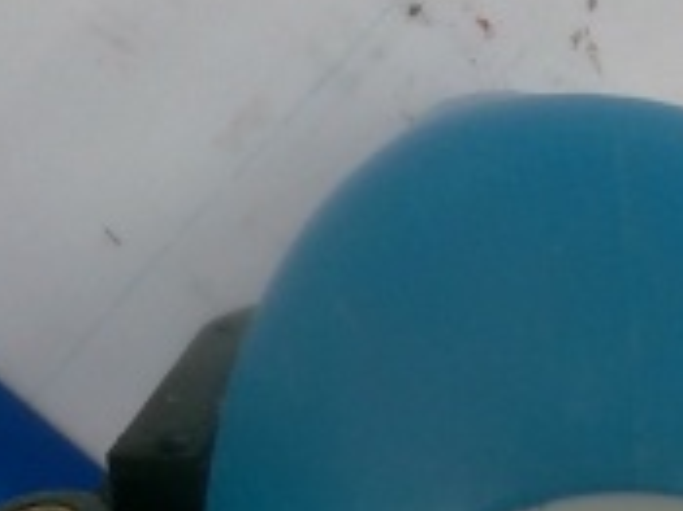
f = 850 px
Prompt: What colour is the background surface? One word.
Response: White

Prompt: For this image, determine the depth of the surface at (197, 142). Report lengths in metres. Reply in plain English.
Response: The surface at (197, 142) lies at roughly 0.218 m from the camera.

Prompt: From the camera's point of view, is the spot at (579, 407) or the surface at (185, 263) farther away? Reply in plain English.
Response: In this photo, of the surface at (185, 263) and the spot at (579, 407), the more distant one is the surface at (185, 263).

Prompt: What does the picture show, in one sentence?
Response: It shows a blurry close-up of a smooth, rounded blue object next to a dark blocky part, over a marked pale surface.

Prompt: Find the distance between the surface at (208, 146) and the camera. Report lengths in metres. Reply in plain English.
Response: Looking through the camera, the surface at (208, 146) is about 0.218 m away.

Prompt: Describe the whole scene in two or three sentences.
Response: A big, smooth, rounded blue object fills much of the right side, against a pale surface with small dark specks and a faint line. A dark, blocky part sticks out beside it at the lower left, and a deeper blue patch sits in the bottom left corner.

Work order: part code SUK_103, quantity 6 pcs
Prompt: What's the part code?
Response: The part code is SUK_103.

